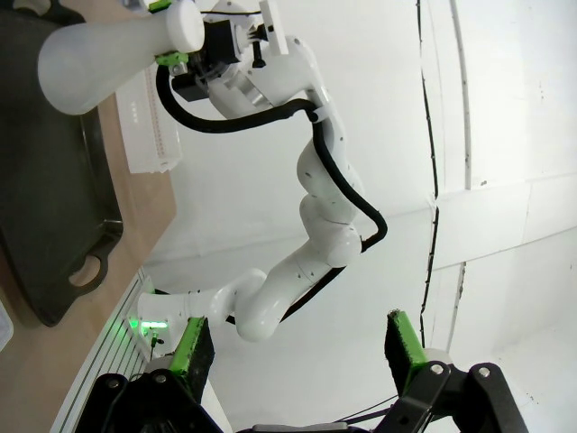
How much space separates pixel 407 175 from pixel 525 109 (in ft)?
3.090

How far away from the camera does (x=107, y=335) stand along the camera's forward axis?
0.703 meters

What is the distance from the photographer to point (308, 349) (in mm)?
1816

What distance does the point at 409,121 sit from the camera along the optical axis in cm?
151.1

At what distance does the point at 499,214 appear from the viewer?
171.8 centimetres

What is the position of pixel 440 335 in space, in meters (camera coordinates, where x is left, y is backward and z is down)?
(-1.025, -1.958, 0.772)

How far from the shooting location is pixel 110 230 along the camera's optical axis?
500mm

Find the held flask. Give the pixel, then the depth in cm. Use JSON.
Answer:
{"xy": [104, 54], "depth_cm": 24.1}

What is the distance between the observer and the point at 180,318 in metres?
0.906

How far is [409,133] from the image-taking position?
5.016 feet

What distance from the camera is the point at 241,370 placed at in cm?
182.3

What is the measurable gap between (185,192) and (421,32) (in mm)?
1459

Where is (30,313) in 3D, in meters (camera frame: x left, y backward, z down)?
(0.283, -0.269, 0.102)

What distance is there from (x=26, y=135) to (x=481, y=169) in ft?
6.395

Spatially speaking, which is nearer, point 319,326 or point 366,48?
point 366,48

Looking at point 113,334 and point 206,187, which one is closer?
point 113,334

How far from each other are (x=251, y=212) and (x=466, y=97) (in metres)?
1.305
